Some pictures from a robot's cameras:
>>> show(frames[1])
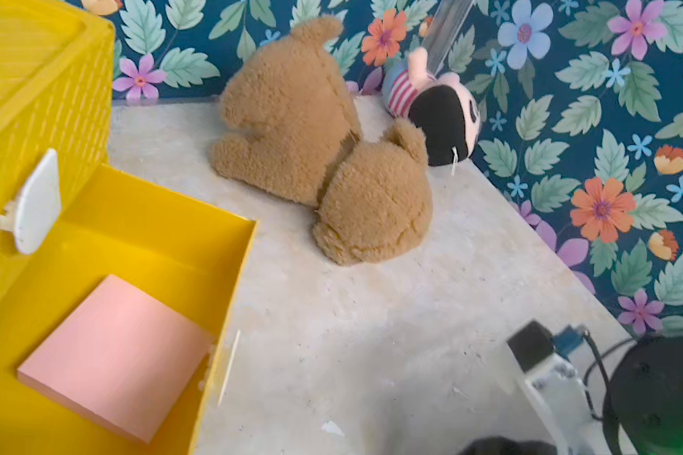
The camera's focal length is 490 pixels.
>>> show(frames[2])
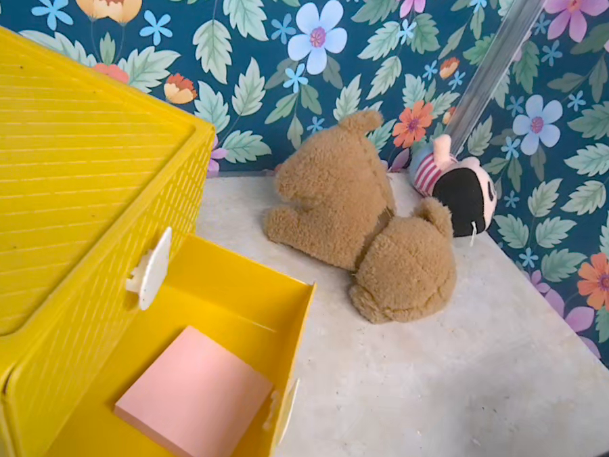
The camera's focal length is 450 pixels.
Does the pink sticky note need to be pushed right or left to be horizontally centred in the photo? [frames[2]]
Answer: right
